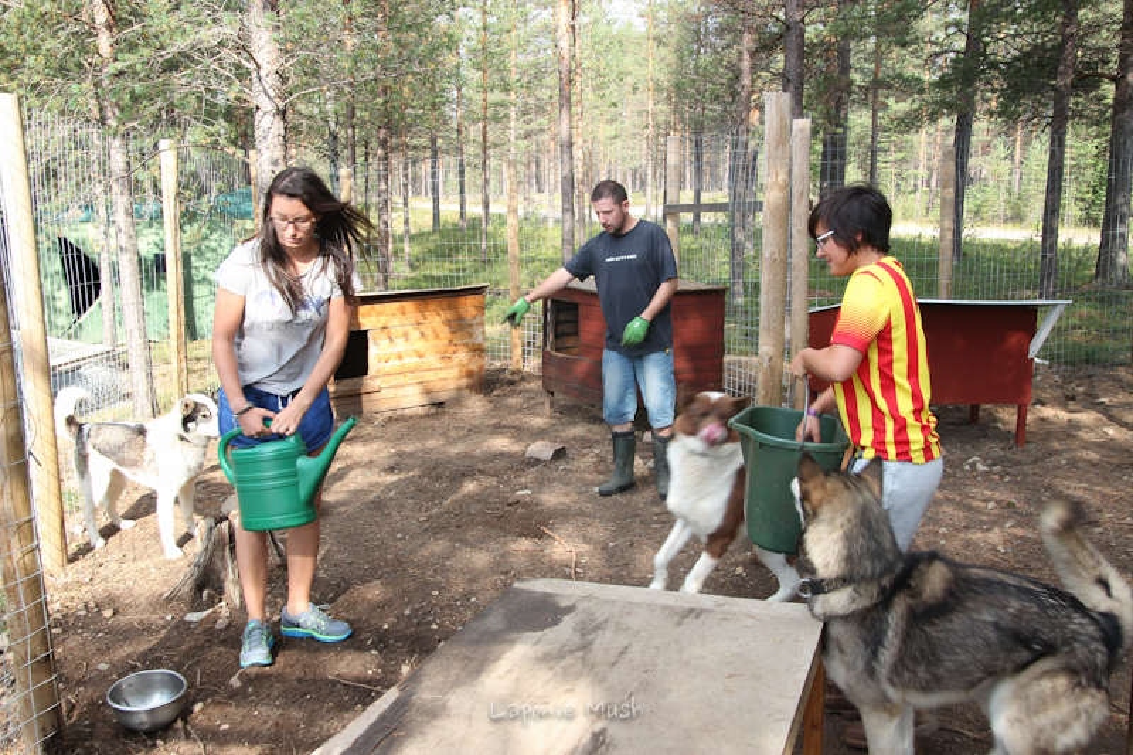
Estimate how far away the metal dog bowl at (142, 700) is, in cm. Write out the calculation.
Edge pixels: (106, 700), (184, 700)
Real size ≈ 29.7 cm
Apparent size = 184 - 106 = 78 px
Focal length ≈ 740 px
Depth = focal length · real size / apparent size = 740 · 29.7 / 78 = 281.8 cm
